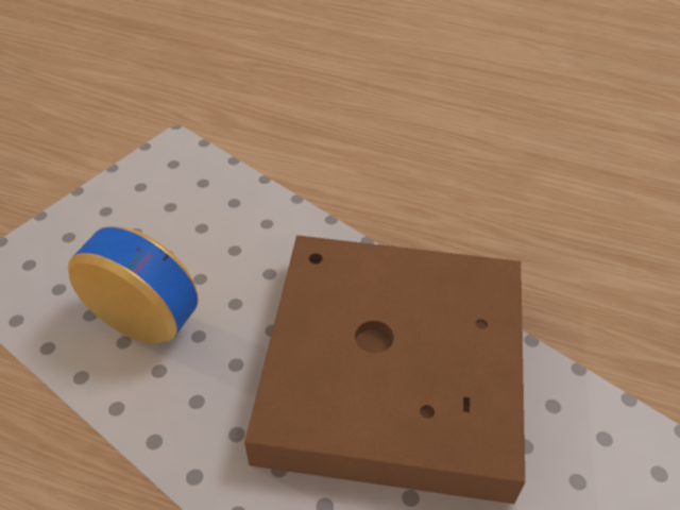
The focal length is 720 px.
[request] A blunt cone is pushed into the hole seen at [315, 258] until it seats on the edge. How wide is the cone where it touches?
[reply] 1.0 cm
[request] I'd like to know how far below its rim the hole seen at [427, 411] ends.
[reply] 0.5 cm
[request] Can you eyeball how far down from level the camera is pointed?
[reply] 50 degrees
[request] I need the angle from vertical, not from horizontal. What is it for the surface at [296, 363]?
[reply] 90 degrees
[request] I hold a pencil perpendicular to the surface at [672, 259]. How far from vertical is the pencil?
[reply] 0 degrees
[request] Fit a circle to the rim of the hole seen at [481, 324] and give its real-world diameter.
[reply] 0.8 cm
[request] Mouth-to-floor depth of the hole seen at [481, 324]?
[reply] 0.3 cm
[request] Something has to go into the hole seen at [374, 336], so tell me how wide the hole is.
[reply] 2.6 cm
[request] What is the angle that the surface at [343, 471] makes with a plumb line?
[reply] 0 degrees
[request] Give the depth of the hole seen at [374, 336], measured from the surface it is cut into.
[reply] 1.0 cm
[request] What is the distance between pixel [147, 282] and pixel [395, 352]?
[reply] 16.4 cm
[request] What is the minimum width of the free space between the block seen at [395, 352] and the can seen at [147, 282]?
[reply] 5.4 cm
